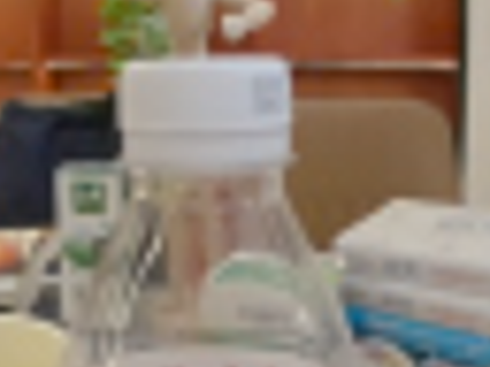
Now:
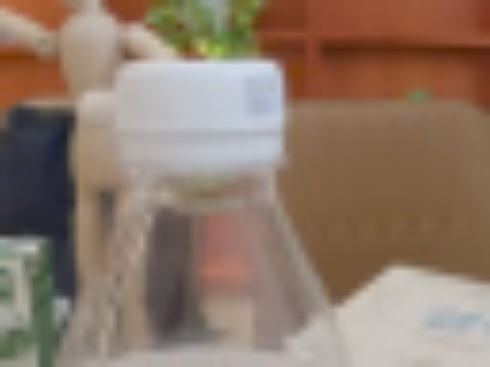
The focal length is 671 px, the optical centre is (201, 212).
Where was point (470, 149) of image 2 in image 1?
[425, 140]
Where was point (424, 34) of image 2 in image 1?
[363, 56]
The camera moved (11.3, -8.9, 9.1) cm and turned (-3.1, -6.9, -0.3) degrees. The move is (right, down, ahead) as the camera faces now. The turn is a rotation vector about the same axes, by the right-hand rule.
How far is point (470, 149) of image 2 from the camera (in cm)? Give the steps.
Match in image 1: (425, 140)
Lens distortion: too large to triangulate
Estimated depth ≈ 99.2 cm
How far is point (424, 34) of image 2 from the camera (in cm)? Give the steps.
Match in image 1: (363, 56)
Lens distortion: too large to triangulate
Estimated depth ≈ 222.0 cm
